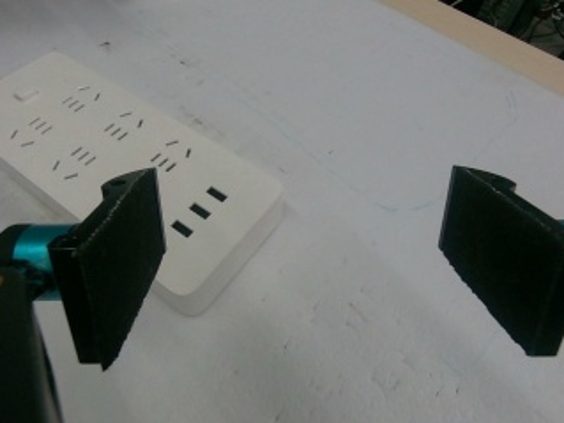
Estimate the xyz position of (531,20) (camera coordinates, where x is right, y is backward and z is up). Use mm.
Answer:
(938, -1466, 720)

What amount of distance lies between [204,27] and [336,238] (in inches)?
9.53

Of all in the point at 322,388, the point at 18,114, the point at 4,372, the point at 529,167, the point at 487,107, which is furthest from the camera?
the point at 487,107

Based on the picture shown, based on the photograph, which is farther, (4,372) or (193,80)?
(193,80)

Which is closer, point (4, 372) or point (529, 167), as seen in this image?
point (4, 372)

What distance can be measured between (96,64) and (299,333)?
0.272 meters

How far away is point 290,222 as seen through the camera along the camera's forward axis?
0.791 ft

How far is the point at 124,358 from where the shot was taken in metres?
0.191

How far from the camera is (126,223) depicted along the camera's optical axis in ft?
0.297

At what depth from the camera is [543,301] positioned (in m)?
0.079

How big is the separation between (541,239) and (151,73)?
30.6 cm

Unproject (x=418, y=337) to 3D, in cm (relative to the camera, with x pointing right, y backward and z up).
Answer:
(7.2, -20.5, -6.7)

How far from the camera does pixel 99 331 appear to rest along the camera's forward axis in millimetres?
76

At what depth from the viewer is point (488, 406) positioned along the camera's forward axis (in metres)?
0.188

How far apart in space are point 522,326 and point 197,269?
14.1 cm

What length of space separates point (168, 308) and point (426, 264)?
151 millimetres

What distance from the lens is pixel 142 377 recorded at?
0.186 m

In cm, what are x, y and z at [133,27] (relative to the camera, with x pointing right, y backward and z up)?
(-13.6, -34.5, 16.8)

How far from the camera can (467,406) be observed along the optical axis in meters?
0.188

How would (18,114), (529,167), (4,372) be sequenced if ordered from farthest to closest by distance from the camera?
(529,167) > (18,114) > (4,372)

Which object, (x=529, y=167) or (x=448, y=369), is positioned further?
(x=529, y=167)

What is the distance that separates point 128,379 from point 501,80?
0.353m

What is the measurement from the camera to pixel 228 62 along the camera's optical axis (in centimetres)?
32.4
